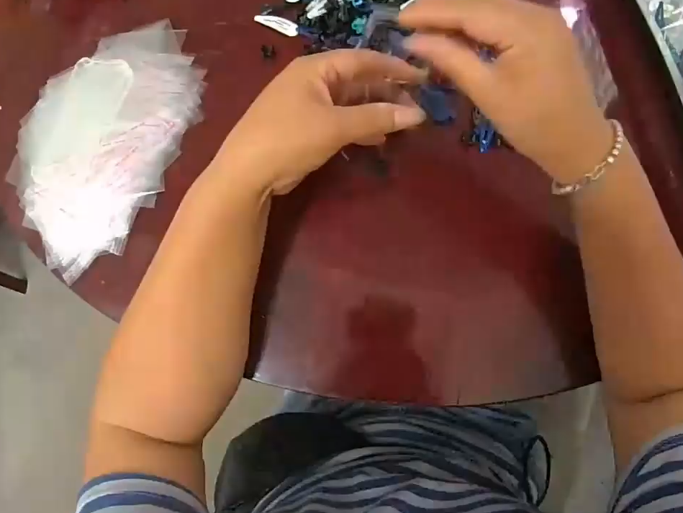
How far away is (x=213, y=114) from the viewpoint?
1.169 feet

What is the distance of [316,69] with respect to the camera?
0.847ft

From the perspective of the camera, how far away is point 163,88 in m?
0.359

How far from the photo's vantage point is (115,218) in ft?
1.115

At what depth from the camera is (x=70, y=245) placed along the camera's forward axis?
33.7cm

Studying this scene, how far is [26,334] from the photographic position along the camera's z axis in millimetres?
1096

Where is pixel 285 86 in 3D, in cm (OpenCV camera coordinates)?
(-3.4, -10.4, 25.7)

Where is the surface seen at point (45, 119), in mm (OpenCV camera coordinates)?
(-293, -134, 353)

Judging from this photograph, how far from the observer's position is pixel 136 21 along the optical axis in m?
0.393

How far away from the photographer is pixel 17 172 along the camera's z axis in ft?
1.159

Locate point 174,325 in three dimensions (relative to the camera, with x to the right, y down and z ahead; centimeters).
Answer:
(-10.7, 4.5, 26.8)

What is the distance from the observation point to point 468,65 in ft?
0.678

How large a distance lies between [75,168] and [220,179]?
0.626 ft
